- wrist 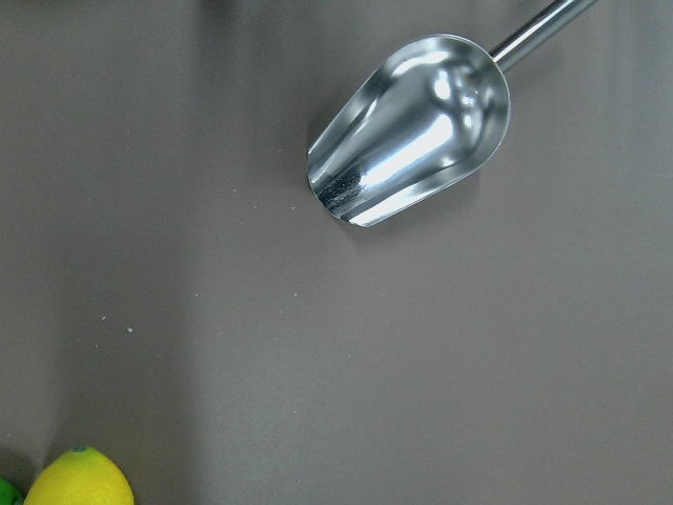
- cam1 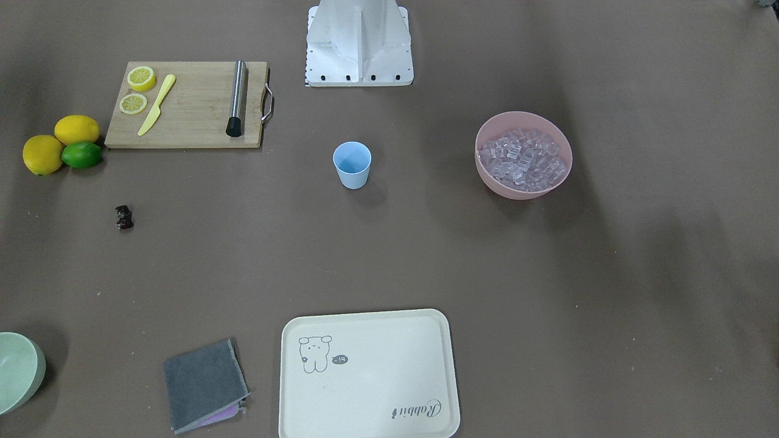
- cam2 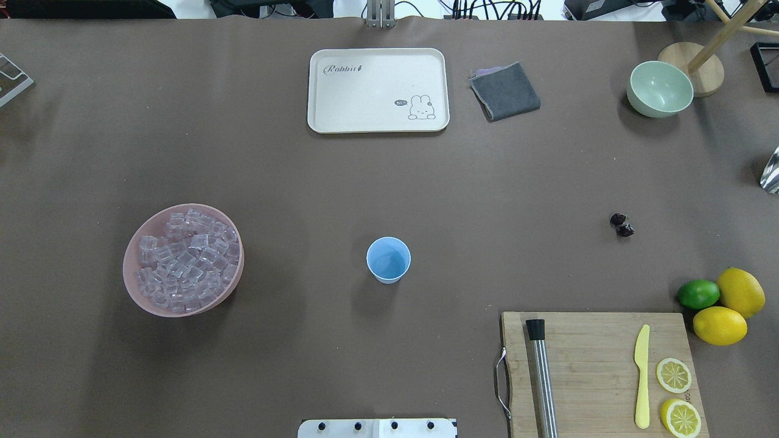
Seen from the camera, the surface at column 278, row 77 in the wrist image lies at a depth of 35 cm.
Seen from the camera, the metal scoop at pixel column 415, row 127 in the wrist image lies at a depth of 34 cm.
